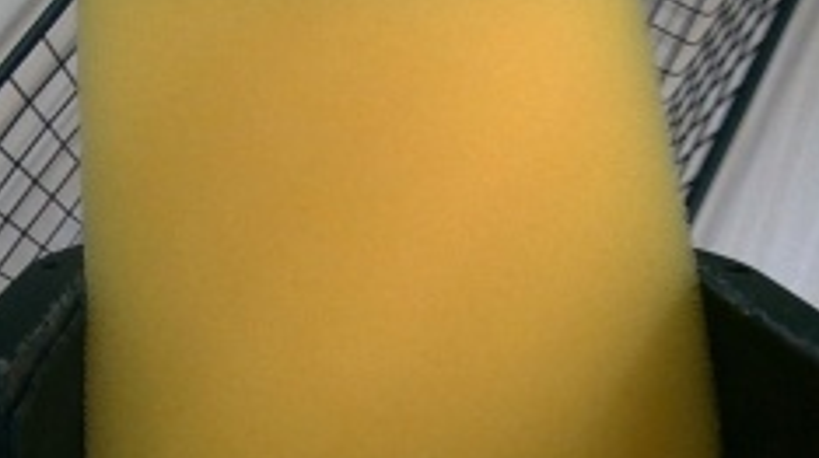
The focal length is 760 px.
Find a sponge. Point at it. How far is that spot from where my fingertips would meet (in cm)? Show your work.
Where the fingertips would meet: at (380, 288), depth ≈ 11.4 cm
Sponge: at (386, 291), depth ≈ 8.1 cm
Ahead = object depth - fingertip depth = 8.1 - 11.4 = -3.3 cm
Right of the fingertips ≈ -0.2 cm
Down from the fingertips ≈ -0.2 cm
Straight-line distance = sqrt(ahead^2 + right^2 + down^2) = sqrt((-3.3)^2 + (-0.2)^2 + (-0.2)^2) = 3.3 cm
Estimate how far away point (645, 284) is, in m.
0.082
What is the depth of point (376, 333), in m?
0.080
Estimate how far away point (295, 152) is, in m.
0.084
